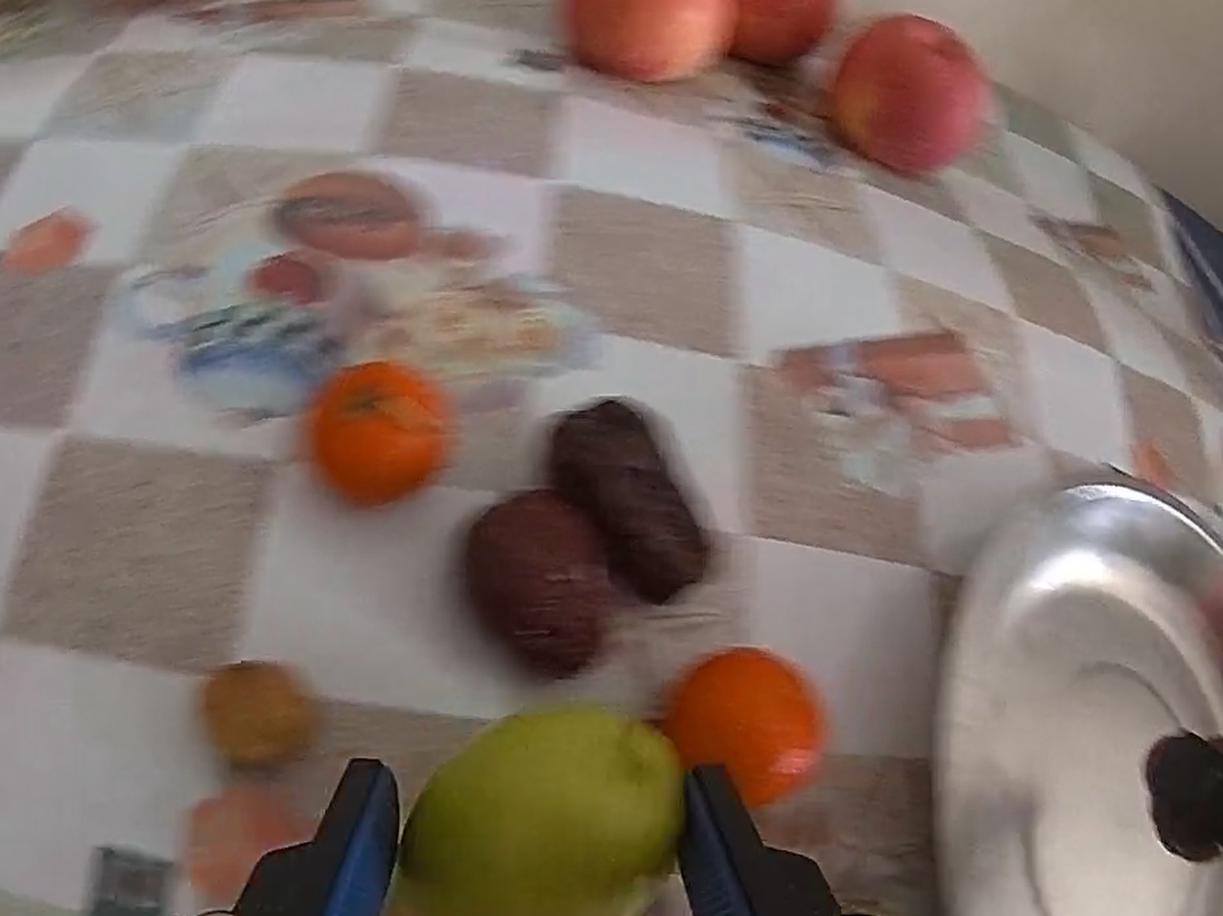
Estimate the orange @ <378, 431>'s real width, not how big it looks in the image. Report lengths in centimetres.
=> Around 3.6 cm, I'd say.
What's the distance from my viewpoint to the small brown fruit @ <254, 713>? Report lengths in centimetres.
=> Approximately 16.5 cm.
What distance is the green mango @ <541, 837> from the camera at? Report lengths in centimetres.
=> It's roughly 9.9 cm from the lens.
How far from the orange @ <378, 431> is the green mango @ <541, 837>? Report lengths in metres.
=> About 0.117 m apart.
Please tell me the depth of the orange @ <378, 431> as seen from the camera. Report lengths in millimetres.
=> It's 188 mm away.
